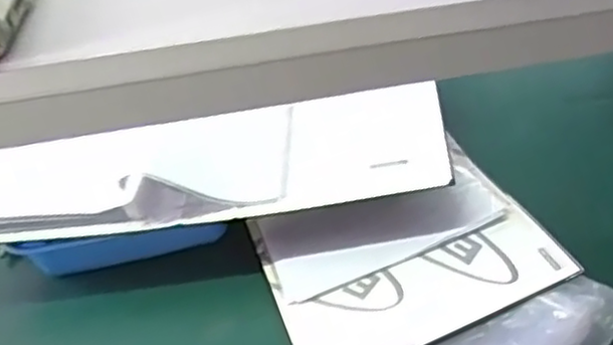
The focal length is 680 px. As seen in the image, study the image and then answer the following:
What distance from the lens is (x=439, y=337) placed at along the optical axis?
757 mm

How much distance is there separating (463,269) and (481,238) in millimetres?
58

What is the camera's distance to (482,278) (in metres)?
0.799

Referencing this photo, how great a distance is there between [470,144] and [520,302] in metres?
0.352

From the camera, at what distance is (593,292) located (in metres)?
0.741

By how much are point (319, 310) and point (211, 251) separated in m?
0.246

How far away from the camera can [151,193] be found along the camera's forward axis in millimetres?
954

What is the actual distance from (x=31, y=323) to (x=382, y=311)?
1.547ft

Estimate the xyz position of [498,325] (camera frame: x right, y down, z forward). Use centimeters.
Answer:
(21.9, 17.5, 73.7)

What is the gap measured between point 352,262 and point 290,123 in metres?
0.268

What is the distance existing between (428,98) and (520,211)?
0.825 feet

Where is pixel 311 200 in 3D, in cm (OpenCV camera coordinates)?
(1.2, 3.9, 92.2)

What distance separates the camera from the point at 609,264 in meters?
0.809

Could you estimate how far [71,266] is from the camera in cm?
100.6

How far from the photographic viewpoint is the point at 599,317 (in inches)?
28.38

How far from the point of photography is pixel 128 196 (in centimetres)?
94.1

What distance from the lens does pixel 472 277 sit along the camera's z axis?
80.5 centimetres

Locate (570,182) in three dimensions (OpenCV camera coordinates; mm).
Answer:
(385, 14, 932)
